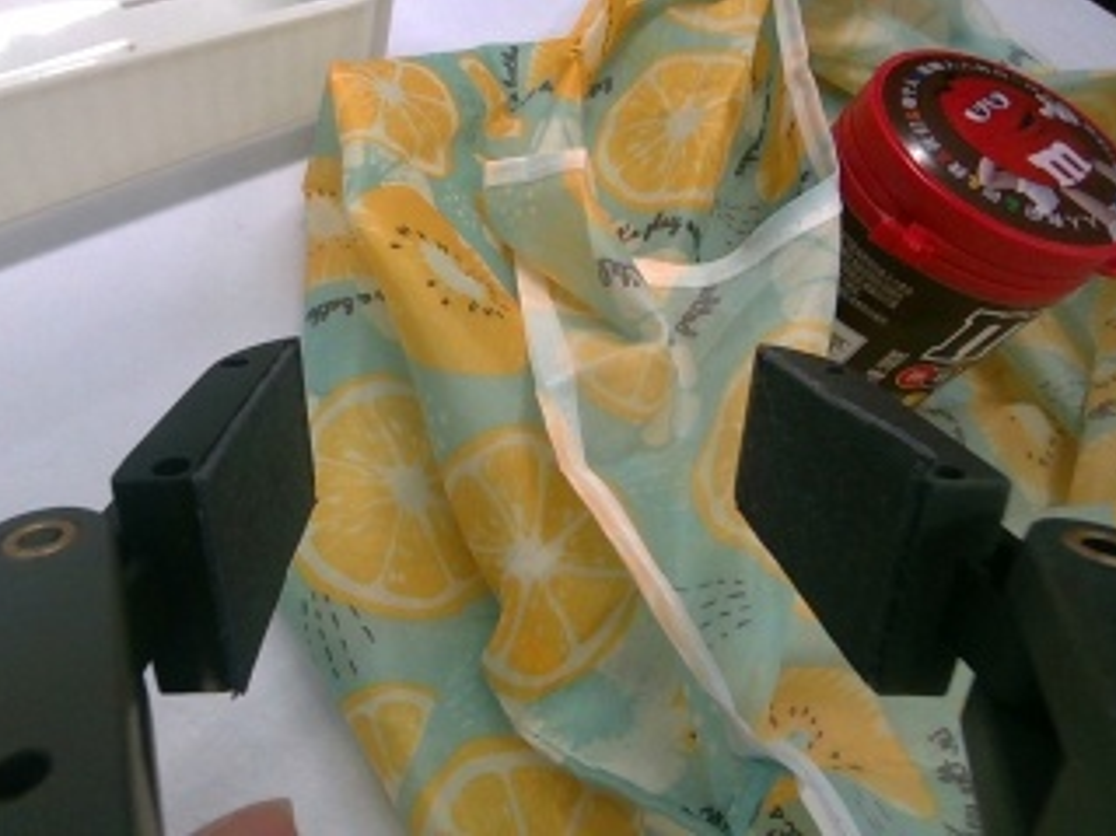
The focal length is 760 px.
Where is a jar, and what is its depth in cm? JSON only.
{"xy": [967, 208], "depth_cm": 14.8}
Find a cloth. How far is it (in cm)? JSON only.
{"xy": [470, 348], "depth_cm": 14.5}
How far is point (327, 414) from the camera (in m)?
0.16
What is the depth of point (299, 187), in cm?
21.6
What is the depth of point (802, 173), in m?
0.18
